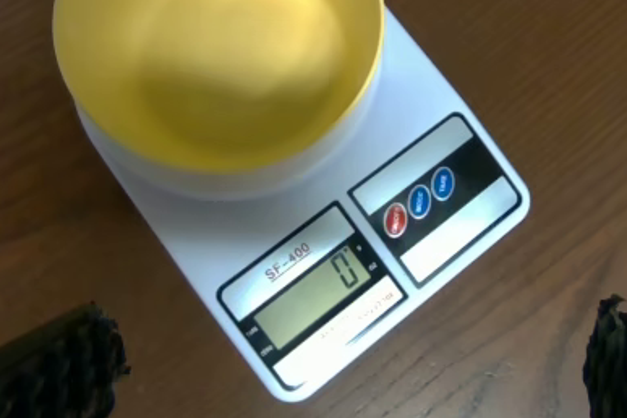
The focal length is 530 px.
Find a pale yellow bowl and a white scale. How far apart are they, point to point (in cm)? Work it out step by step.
Pale yellow bowl: pixel (219, 8), depth ≈ 23.6 cm
White scale: pixel (313, 261), depth ≈ 23.6 cm
Gap across the image ≈ 12.1 cm
Depth gap = 23.6 − 23.6 = 0.0 cm
Distance = √(gap across the image² + depth gap²) = √(12.1² + 0.0²) = 12.1 cm
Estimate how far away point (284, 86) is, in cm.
23.4
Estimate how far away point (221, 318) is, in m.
0.227
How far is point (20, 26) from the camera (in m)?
0.271
